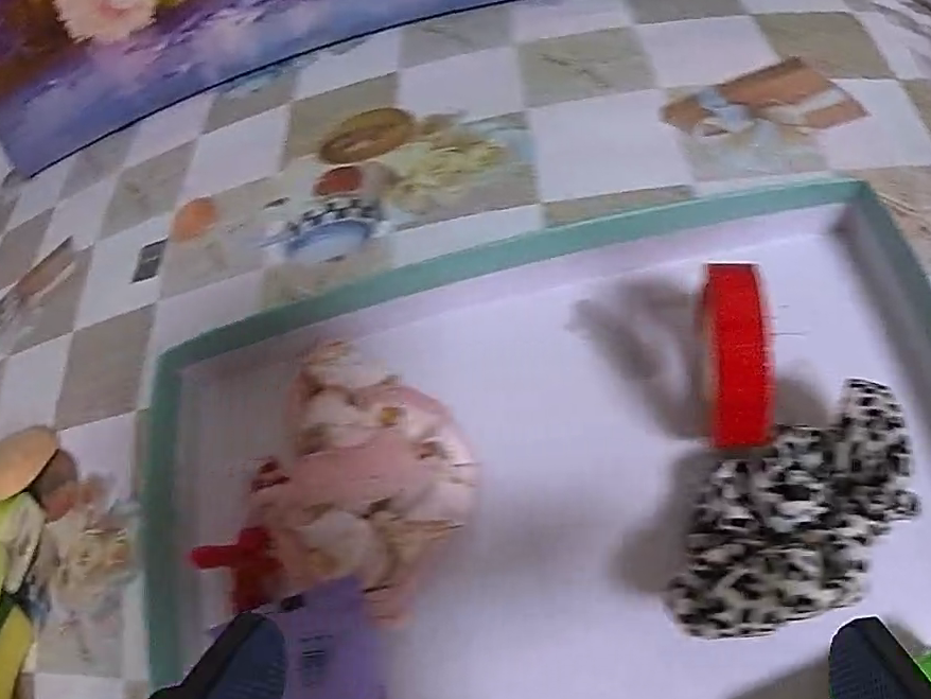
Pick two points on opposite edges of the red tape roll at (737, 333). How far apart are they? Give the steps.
True span ~ 5.4 cm
Edge pixels: (731, 264), (741, 447)
Span in pixels = sqrt((741 - 731)**2 + (447 - 264)**2) = 183 px
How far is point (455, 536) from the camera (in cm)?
21.6
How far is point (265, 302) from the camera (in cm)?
26.9
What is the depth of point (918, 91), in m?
0.27
